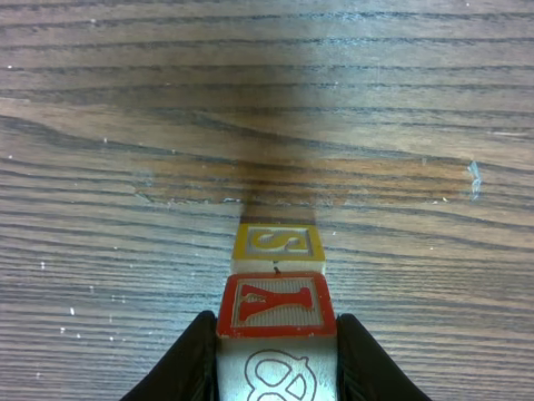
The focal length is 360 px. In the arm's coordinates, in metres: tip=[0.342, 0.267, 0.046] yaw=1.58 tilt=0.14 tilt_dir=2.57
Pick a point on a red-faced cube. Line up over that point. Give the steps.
Red-faced cube: at (275, 302)
Where the gripper would land: (287, 331)
Error right in the image: about -0.004 m
Error up in the image: about 0.010 m
Image right, in the arm's axes = (cos(yaw), sin(yaw)) = (cos(1.58), sin(1.58)) = (-0.009, 1.000)
Image up, in the arm's axes = (-sin(yaw), cos(yaw)) = (-1.000, -0.009)
Move = error right * image right + error up * image up = -0.004 * (-0.009, 1.000) + 0.010 * (-1.000, -0.009) = (-0.010, -0.004) m
New position = tip + move = (0.342, 0.267) + (-0.010, -0.004) = (0.332, 0.263) m
Length of the move = sqrt((-0.010)^2 + (-0.004)^2) = 0.011 m
Lined up already (within 0.02 m)? 0.011 < 0.02, so yes
